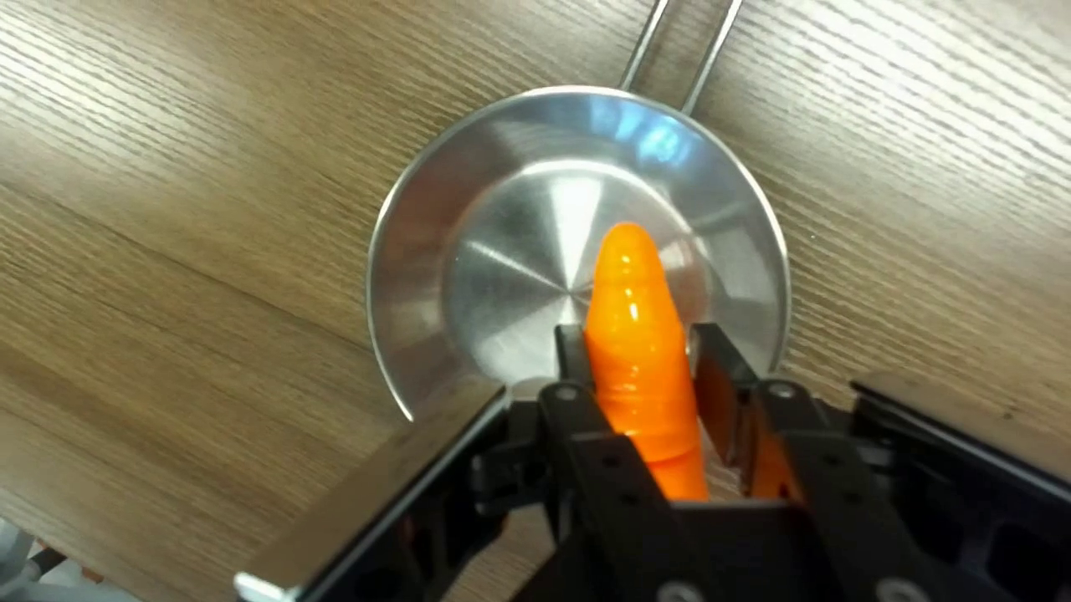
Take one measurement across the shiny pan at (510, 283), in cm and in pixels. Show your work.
True span ≈ 12.2 cm
Opposite edges: (374, 232), (753, 179)
Span in pixels = √((753 − 374)² + (232 − 179)²) = 383 px
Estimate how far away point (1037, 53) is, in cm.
19.5
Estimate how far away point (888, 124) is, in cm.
20.7
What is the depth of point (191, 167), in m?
0.24
